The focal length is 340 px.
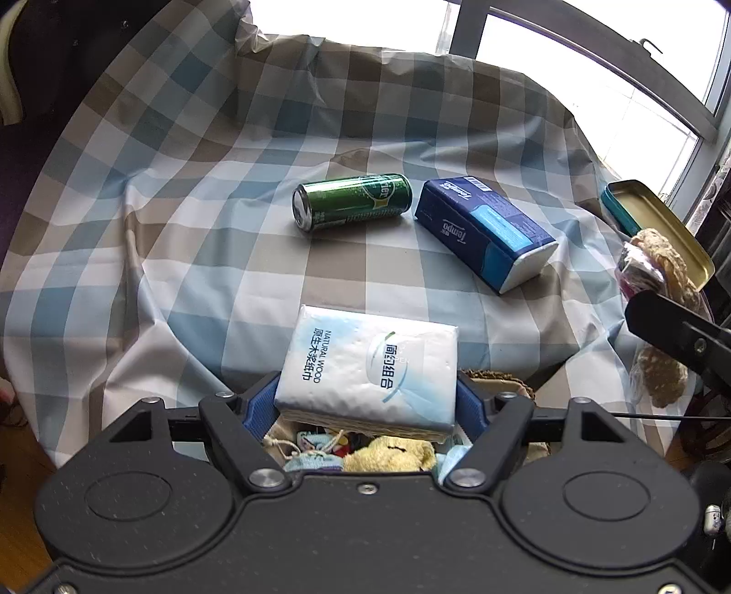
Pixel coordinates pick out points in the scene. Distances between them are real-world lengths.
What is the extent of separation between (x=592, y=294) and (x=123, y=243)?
608 mm

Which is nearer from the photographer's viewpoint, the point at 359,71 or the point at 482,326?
the point at 482,326

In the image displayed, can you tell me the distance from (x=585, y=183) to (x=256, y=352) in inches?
27.58

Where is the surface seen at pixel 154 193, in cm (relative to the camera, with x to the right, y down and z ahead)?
(-31.5, -15.4, 41.1)

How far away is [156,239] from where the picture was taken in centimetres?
34.0

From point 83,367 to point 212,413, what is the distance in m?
0.293

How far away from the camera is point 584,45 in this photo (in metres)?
0.598

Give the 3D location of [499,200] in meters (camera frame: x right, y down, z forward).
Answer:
(0.164, -0.123, 0.398)

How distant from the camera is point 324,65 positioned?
0.534 m

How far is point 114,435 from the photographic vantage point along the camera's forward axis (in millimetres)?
67

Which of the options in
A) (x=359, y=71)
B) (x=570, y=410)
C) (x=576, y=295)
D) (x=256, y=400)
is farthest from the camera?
(x=359, y=71)

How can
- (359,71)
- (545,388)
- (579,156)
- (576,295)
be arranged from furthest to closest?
1. (579,156)
2. (359,71)
3. (576,295)
4. (545,388)

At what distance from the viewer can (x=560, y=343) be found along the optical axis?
0.333 metres

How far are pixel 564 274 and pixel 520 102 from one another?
0.422m

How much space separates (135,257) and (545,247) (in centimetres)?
44.1

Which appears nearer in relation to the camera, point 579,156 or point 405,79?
point 405,79

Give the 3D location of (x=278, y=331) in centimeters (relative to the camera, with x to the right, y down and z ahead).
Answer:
(-8.2, 2.9, 29.7)

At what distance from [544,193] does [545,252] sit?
322mm

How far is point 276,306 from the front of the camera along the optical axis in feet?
1.021

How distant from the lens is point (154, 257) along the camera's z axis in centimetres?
32.2

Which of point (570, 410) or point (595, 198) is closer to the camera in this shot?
point (570, 410)

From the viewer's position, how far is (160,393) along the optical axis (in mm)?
226

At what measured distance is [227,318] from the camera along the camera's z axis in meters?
0.294
